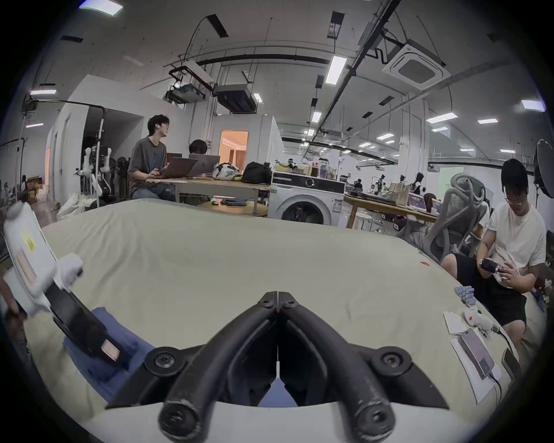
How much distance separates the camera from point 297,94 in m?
6.198

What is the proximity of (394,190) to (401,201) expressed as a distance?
0.133 m

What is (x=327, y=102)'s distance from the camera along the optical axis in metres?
6.278

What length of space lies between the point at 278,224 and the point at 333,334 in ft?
2.716

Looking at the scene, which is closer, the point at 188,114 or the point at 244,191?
the point at 244,191

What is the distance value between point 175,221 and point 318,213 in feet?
3.375

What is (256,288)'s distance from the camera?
1.164ft

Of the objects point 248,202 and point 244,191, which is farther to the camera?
point 248,202

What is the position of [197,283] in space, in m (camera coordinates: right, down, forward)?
(-0.182, 0.140, 0.331)

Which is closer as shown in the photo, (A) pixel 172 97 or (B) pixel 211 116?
(A) pixel 172 97

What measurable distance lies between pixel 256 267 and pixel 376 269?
0.406 m

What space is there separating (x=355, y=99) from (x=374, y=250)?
8206mm

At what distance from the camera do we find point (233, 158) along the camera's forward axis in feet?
20.187

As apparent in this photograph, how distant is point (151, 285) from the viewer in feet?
0.916

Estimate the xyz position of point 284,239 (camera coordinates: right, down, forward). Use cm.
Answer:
(3.3, 7.4, 67.5)

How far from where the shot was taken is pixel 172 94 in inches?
139.83

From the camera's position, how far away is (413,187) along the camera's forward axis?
298.8 cm

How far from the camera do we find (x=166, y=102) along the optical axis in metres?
3.548

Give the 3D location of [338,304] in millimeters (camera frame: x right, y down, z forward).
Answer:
(137, 186, 321)

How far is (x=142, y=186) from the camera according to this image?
1.226 meters

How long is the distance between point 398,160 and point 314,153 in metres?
3.942

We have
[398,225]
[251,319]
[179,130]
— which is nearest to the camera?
[251,319]

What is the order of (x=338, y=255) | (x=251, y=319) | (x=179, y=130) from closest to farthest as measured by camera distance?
(x=251, y=319), (x=338, y=255), (x=179, y=130)
